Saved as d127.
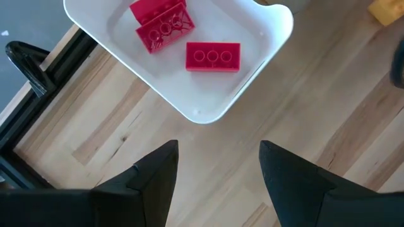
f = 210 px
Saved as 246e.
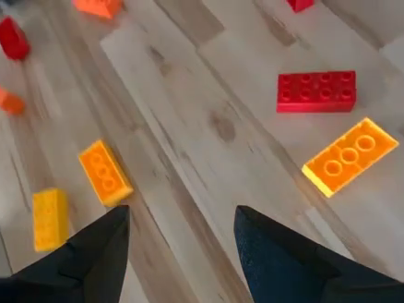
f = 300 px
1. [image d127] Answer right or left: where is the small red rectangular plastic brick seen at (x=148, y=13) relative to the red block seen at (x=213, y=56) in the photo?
Left.
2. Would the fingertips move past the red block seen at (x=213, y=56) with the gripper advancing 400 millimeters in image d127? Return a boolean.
True
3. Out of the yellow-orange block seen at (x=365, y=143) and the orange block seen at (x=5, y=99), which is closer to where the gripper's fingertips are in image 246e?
The yellow-orange block.
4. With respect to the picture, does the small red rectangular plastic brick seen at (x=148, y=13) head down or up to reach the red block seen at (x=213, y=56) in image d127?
Down.
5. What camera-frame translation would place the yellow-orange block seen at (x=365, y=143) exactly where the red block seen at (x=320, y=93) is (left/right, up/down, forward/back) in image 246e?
Left: 28 millimeters, then up: 46 millimeters, then forward: 17 millimeters.
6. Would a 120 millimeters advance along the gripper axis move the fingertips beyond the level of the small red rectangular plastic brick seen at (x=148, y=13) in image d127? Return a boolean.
False
